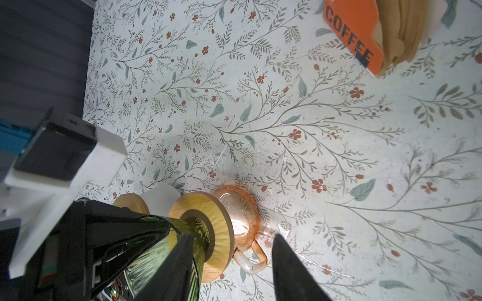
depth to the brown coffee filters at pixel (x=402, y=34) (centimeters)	17
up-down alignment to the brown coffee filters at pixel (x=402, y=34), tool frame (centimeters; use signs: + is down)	-11
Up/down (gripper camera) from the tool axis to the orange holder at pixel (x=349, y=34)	up
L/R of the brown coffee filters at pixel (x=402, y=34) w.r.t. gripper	right
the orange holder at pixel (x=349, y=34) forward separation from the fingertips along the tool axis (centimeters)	18
